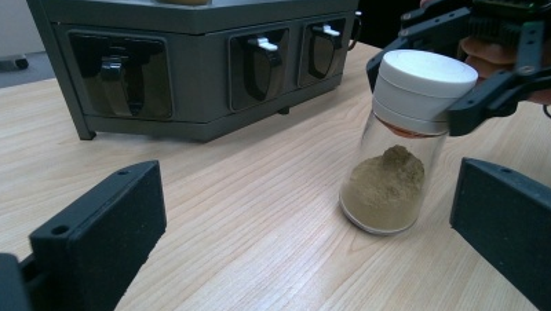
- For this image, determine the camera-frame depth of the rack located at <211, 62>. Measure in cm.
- 28 cm
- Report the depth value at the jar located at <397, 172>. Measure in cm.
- 21 cm
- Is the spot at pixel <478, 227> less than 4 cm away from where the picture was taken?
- no
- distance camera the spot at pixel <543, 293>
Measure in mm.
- 73 mm
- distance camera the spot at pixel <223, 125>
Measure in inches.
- 13 in
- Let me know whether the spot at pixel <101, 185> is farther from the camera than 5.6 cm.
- yes
